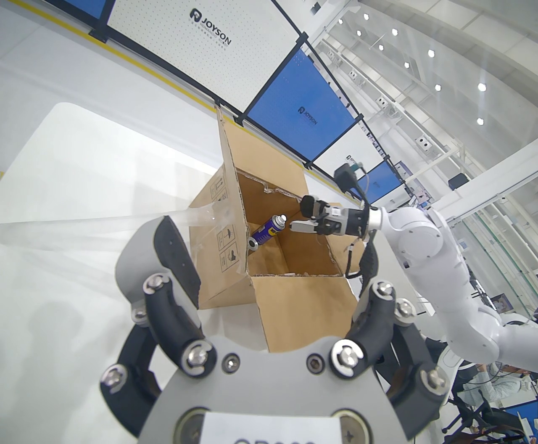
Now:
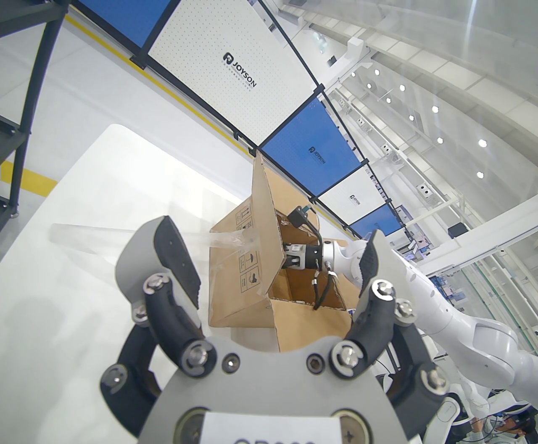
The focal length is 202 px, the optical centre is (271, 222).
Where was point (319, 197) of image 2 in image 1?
[314, 162]
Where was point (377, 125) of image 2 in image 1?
[371, 76]
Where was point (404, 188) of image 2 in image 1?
[403, 142]
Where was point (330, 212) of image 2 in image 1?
[327, 176]
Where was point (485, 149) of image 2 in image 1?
[484, 93]
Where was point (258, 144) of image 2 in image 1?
[243, 110]
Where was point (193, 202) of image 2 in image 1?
[166, 180]
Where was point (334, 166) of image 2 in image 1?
[327, 126]
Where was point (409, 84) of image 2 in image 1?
[402, 27]
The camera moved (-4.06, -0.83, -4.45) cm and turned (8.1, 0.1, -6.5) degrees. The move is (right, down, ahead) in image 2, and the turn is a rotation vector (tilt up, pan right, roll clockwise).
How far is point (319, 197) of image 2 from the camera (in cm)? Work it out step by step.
Same point in image 1: (314, 162)
Lens distortion: small
With the camera's turn undone = (314, 162) rotated by (-8.1, -0.1, 6.5) degrees = (317, 197)
Parallax in x = 317 − 319 = -2 px, too small to triangulate
Depth ≈ 368.9 cm
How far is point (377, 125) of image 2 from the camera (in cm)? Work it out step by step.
Same point in image 1: (371, 76)
Lens distortion: too large to triangulate
Depth ≈ 607.5 cm
